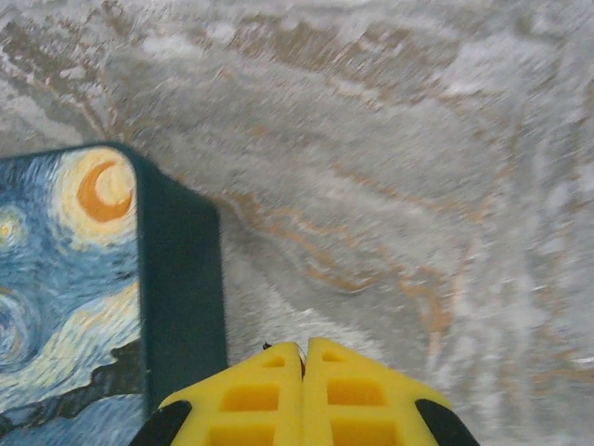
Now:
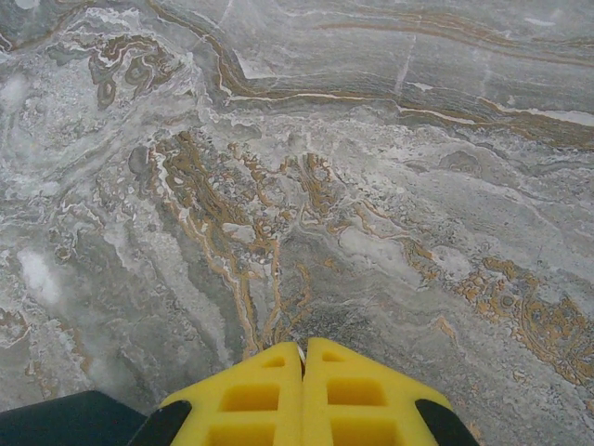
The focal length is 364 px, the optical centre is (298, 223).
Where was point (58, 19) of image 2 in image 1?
out of view
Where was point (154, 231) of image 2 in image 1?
[13, 98]
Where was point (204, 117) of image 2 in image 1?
[20, 5]
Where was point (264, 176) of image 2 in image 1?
[78, 29]
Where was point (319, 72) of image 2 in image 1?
out of view
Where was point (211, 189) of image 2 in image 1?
[43, 53]
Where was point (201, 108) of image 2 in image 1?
out of view
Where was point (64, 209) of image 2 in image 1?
out of view
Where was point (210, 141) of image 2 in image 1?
[31, 21]
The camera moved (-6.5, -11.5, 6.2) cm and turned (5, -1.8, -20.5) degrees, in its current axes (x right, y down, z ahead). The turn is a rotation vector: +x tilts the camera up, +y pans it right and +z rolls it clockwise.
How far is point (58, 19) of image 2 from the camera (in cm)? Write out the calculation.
In image 1: out of view, so can't triangulate
Depth by eye ≈ 21.5 cm
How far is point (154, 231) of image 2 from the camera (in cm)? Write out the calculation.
In image 1: (13, 98)
Lens distortion: small
Without the rotation = (13, 98) rotated by (-5, 1.8, 20.5) degrees = (93, 50)
Shift in y = 50 - 231 = -181 px
Pixels from centre = 50 - 223 = -173 px
Depth = (focal length * move down - pixels from centre * move ahead) / shift = (364 * (-11.5) - (-173) * 6.2) / (-181) = (-4186 - (-1072.6)) / (-181) = -3113.4 / (-181) = 17.2 cm
